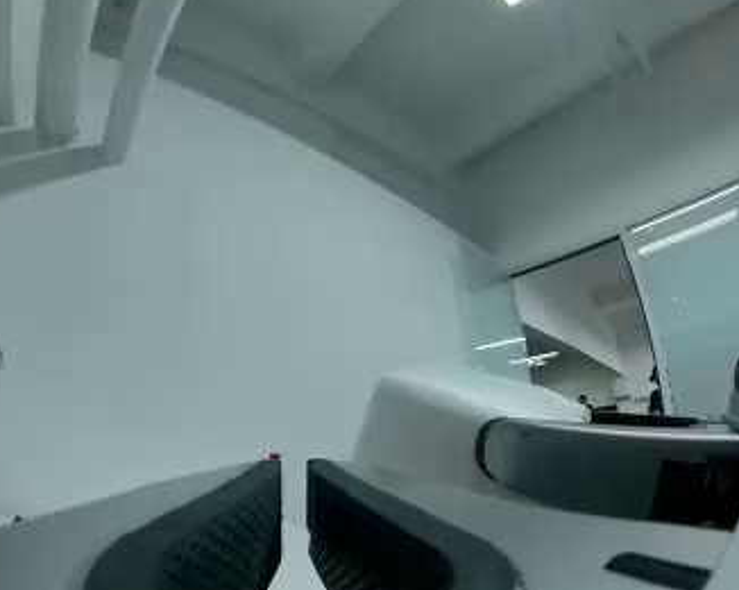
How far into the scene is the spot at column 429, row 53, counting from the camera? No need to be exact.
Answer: It's roughly 226 cm from the lens.
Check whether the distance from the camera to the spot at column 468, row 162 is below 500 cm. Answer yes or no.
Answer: Yes.
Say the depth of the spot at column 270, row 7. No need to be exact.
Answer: It's about 165 cm away.
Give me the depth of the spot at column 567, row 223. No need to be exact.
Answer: About 293 cm from the camera.
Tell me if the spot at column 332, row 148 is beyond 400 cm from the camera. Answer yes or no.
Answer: No.
